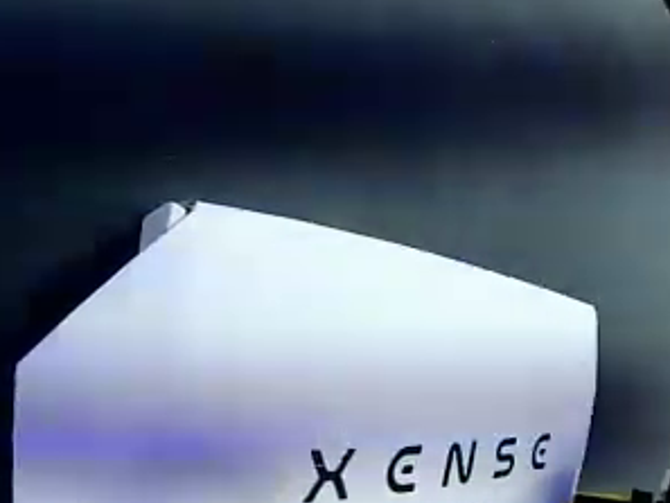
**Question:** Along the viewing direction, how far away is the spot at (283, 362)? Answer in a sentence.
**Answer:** The estimated depth of the spot at (283, 362) from the camera is 110 mm.

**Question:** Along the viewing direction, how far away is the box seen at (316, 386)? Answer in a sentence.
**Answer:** The estimated depth of the box seen at (316, 386) from the camera is 114 mm.

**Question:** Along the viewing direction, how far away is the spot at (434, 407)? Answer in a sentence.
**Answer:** The estimated depth of the spot at (434, 407) from the camera is 136 mm.

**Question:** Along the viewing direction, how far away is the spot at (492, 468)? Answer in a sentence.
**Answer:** The estimated depth of the spot at (492, 468) from the camera is 152 mm.

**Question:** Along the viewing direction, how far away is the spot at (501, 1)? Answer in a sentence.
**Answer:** The estimated depth of the spot at (501, 1) from the camera is 243 mm.

